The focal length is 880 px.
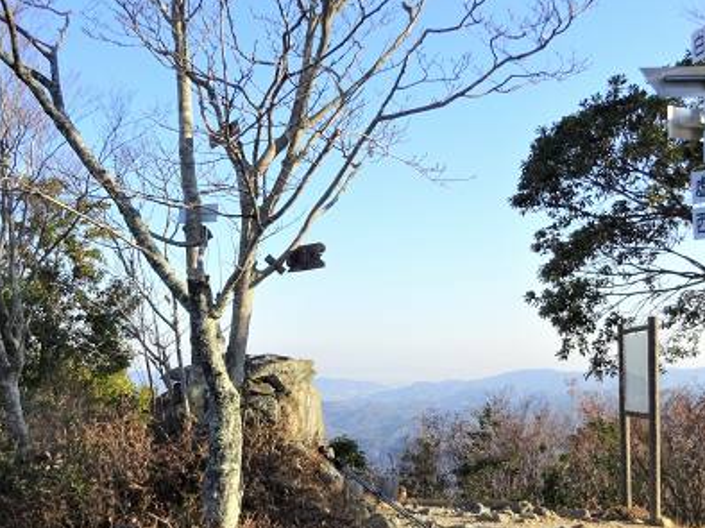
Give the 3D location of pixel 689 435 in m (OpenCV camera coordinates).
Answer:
(4.04, 2.07, 10.69)

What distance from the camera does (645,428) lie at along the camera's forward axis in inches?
482

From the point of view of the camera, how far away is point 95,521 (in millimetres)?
5199

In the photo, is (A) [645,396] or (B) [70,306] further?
(B) [70,306]

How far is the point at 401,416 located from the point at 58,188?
12876 millimetres

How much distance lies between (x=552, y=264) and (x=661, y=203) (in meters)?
1.55

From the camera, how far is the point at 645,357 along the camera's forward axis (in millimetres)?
8725

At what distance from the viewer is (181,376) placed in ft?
26.0

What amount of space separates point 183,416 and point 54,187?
2134 mm

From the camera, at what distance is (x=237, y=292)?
19.2ft

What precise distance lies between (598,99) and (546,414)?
5.75 meters

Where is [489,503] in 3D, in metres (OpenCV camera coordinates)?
(1.83, 3.22, 11.74)

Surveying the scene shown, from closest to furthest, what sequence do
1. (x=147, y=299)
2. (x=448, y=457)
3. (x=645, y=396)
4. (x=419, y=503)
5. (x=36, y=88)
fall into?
(x=36, y=88), (x=147, y=299), (x=645, y=396), (x=419, y=503), (x=448, y=457)

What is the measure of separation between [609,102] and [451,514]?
17.4 feet

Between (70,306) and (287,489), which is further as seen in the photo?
(70,306)

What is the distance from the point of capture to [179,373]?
804 centimetres

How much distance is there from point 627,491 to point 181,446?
5.47 meters

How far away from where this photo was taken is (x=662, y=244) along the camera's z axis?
11.3 metres

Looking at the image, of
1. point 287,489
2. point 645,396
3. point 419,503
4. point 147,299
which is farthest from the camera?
point 419,503

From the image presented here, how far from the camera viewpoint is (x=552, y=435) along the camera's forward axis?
14.1 metres

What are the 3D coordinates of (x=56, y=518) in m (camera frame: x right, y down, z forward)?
(-1.80, 1.54, 5.18)

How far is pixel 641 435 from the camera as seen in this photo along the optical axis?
1194 cm
